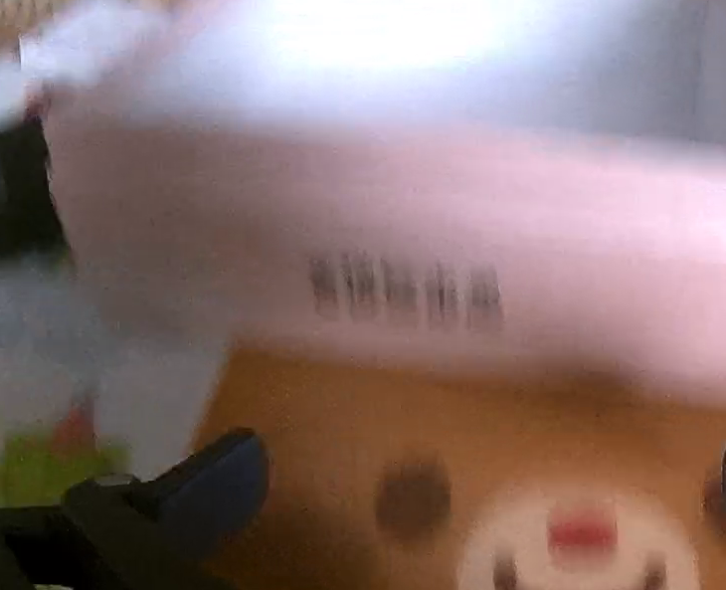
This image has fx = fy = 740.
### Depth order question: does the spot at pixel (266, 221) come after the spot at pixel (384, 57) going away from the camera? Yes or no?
no

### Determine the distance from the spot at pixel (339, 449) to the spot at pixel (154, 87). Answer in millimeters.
128 millimeters

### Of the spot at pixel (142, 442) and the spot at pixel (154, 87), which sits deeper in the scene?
the spot at pixel (154, 87)

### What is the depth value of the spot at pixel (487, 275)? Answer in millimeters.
187 millimeters

